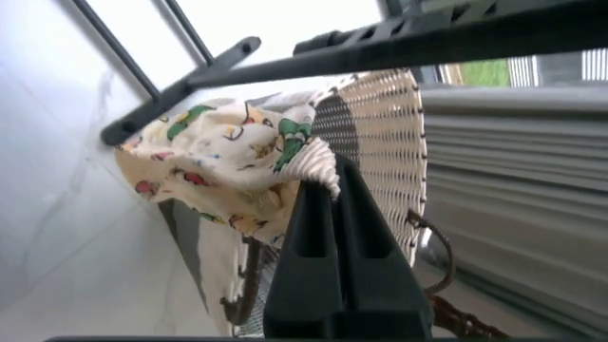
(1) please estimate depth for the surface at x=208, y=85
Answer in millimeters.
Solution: 584
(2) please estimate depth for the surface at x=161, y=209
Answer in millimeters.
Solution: 709
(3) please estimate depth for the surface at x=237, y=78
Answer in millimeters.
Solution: 493
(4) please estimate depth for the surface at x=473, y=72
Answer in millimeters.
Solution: 1038
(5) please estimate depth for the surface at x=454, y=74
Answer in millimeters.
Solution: 1069
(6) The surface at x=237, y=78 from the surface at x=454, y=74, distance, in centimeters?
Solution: 87.9
